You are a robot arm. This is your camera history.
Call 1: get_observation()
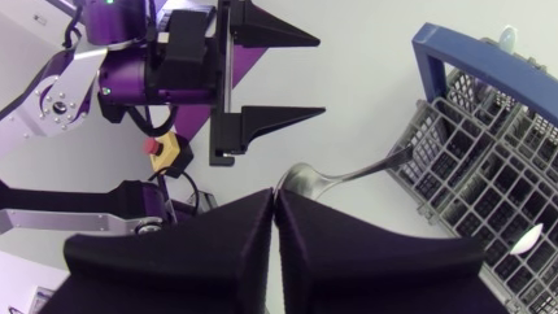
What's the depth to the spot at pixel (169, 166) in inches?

22.6 inches.

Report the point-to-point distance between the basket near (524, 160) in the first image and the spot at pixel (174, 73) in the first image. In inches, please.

10.1 inches.

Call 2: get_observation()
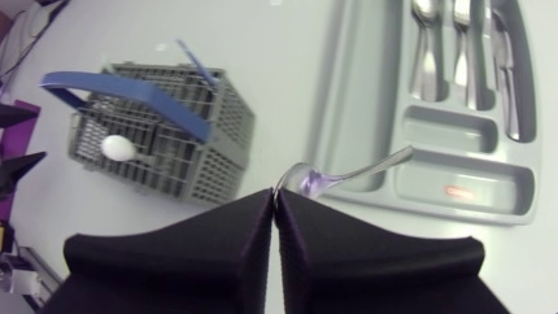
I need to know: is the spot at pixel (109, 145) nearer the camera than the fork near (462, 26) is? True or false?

True.

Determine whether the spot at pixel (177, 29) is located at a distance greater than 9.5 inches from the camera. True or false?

True.

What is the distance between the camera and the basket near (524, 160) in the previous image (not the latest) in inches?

5.9 inches.

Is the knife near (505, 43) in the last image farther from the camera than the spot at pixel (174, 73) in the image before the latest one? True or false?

True.

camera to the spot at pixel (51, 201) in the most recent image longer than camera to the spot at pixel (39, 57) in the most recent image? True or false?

False.

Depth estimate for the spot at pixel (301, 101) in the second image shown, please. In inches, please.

15.7 inches.

